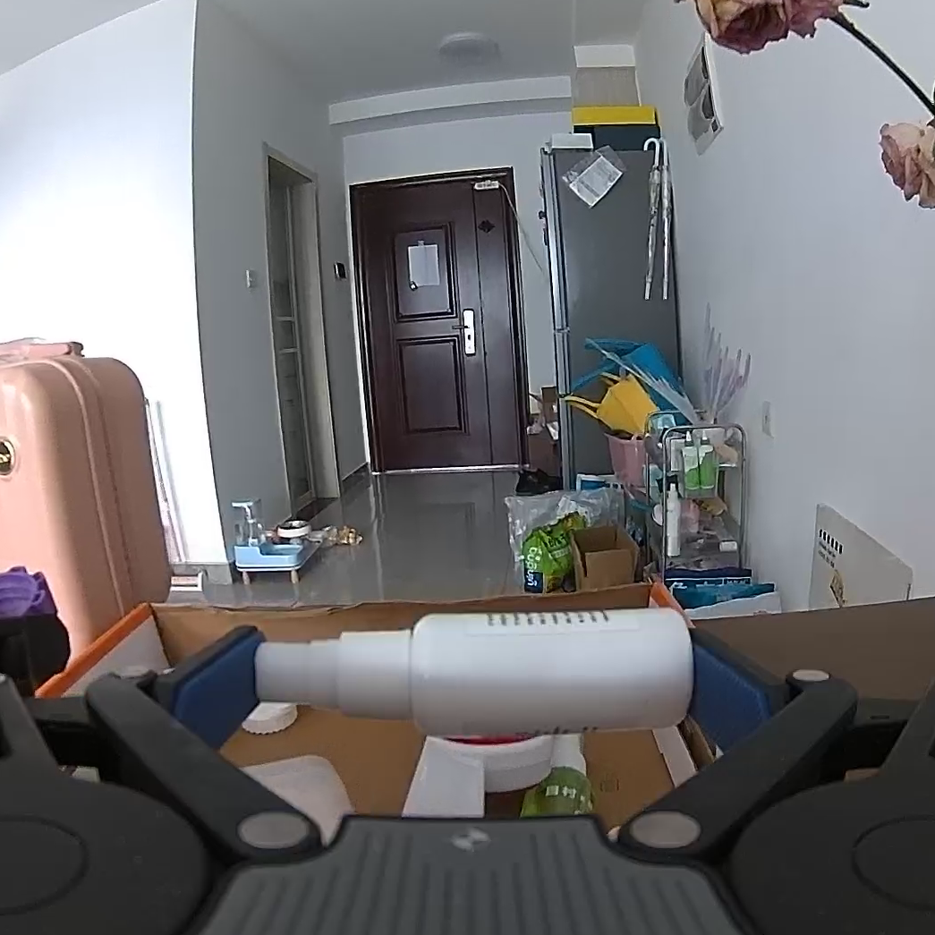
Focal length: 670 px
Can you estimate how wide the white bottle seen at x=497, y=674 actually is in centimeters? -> 2.4 cm
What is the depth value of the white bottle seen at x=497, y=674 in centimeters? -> 12.2 cm
